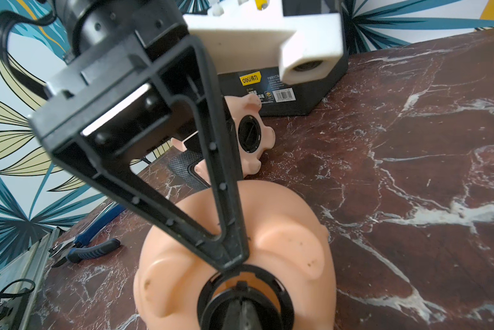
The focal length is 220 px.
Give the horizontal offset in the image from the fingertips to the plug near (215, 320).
Left: 1.0 centimeters.
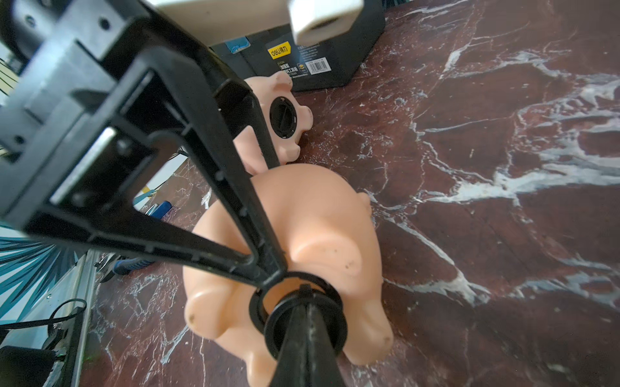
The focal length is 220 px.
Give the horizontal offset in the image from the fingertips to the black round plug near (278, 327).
Left: 1.1 centimeters.
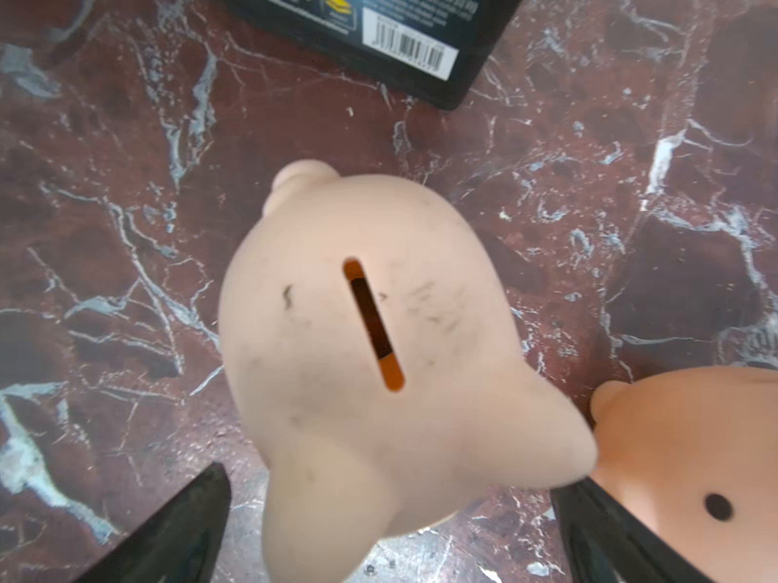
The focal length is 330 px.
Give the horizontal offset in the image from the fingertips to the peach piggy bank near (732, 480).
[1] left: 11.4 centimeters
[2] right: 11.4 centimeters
[2]
